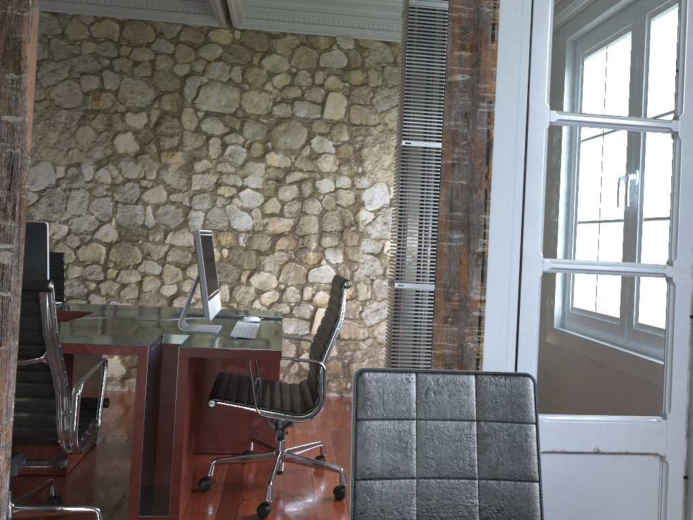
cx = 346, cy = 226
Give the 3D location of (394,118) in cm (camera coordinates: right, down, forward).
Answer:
(37, -85, 471)

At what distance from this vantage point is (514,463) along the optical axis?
1340 millimetres

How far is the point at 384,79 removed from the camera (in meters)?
4.70

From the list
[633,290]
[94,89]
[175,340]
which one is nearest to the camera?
[633,290]

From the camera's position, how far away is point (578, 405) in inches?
68.7

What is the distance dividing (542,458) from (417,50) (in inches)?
48.3

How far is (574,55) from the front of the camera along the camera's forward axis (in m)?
1.76

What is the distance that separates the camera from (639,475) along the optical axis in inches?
69.5

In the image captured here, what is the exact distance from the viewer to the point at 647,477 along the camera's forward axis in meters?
1.77

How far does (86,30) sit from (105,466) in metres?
3.12

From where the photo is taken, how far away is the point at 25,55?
5.47 feet

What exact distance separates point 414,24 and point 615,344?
1097mm

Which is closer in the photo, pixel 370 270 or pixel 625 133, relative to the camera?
pixel 625 133

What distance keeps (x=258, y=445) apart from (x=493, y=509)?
199cm

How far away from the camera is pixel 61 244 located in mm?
4426

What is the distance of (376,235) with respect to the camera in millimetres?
4674

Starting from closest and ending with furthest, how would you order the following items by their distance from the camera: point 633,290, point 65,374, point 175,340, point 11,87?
point 11,87
point 633,290
point 65,374
point 175,340

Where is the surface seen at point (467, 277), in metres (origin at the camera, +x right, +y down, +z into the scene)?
(0.34, 0.15, 1.70)

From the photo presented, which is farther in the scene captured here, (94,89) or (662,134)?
(94,89)

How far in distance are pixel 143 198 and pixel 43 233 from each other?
1.21m

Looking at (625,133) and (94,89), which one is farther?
(94,89)

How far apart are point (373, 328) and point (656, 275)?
3035mm

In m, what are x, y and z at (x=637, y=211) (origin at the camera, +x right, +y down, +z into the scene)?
(0.86, -0.04, 1.78)
